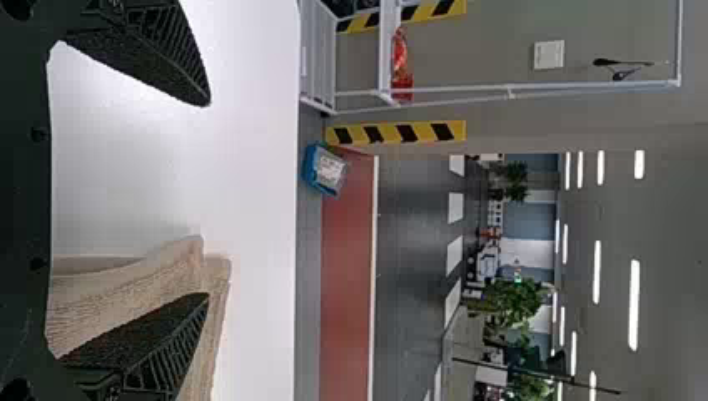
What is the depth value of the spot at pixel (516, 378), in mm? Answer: 11762 millimetres
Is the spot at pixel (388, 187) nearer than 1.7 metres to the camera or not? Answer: nope
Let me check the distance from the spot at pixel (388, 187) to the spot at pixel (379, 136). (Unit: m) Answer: 1.358 metres
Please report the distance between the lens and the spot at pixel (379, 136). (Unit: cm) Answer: 200.1 centimetres
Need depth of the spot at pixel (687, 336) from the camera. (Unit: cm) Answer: 361.5 centimetres
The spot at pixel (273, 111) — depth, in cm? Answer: 36.6 centimetres
